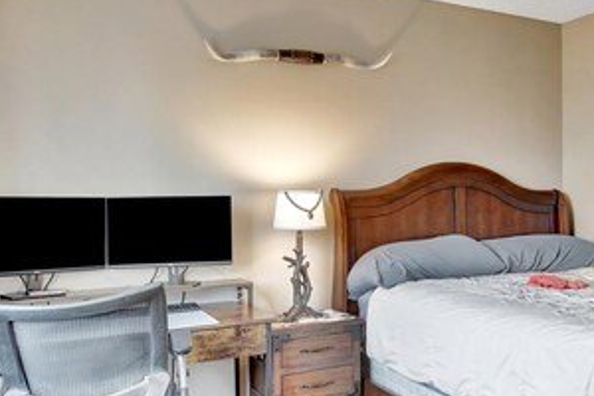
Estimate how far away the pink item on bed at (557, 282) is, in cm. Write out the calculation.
Edge pixels: (527, 279), (588, 285)
Real size ~ 31.4 cm
Size in pixels = sqrt((588 - 527)**2 + (285 - 279)**2) = 61 px
Focal length ~ 630 px
Depth = focal length * real size / size in pixels = 630 * 31.4 / 61 = 324.3 cm
